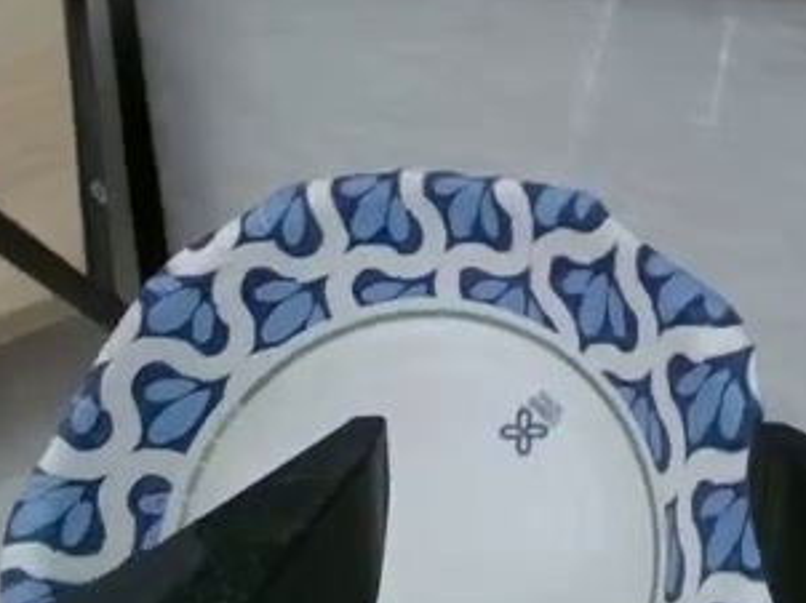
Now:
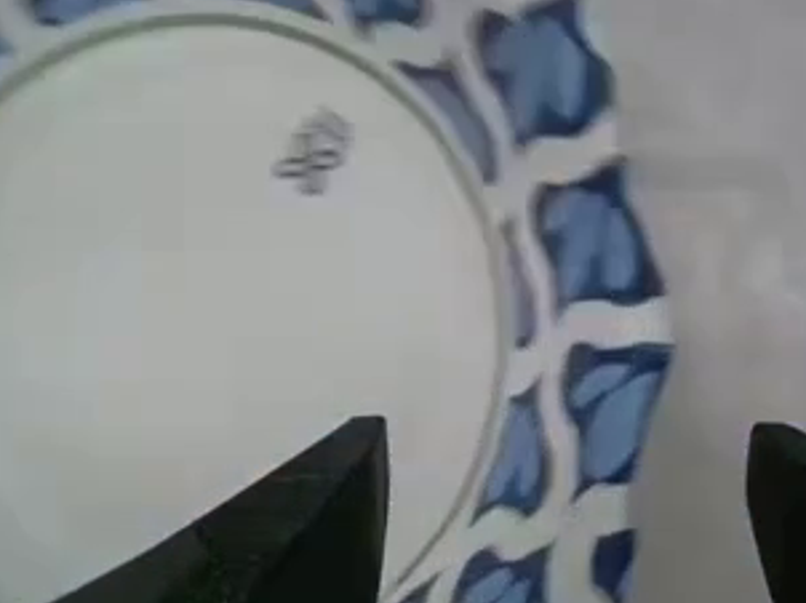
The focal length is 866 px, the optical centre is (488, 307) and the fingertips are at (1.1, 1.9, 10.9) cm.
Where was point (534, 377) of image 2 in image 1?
out of view
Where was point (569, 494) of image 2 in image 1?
out of view
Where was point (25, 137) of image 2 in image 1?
[325, 375]
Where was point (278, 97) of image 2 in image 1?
[511, 379]
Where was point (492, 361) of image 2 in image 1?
out of view
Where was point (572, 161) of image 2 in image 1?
[728, 469]
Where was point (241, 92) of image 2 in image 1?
[484, 370]
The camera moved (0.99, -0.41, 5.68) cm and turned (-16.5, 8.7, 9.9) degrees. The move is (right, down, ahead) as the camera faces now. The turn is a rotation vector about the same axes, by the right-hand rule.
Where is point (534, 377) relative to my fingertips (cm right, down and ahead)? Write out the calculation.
Match in image 1: out of view, so can't triangulate
Depth ≈ 13.5 cm
Right of the camera = (x − centre x) × depth ÷ focal length = (534 − 488) × 13.5 ÷ 866 = 0.7 cm
Down from the camera = (y − centre y) × depth ÷ focal length = (377 − 307) × 13.5 ÷ 866 = 1.1 cm
From the fingertips = (right, down, depth) − fingertips = (0.7, 1.1, 13.5) − (1.1, 1.9, 10.9) = (-0.4, -0.8, 2.6) cm
Between the fingers? no
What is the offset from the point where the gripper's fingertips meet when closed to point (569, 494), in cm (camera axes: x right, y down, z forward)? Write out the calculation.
Match in image 1: out of view, so can't triangulate
Depth ≈ 11.8 cm
Right of the camera = (x − centre x) × depth ÷ focal length = (569 − 488) × 11.8 ÷ 866 = 1.1 cm
Down from the camera = (y − centre y) × depth ÷ focal length = (494 − 307) × 11.8 ÷ 866 = 2.5 cm
From the fingertips = (right, down, depth) − fingertips = (1.1, 2.5, 11.8) − (1.1, 1.9, 10.9) = (0.0, 0.6, 0.9) cm
Between the fingers? maybe
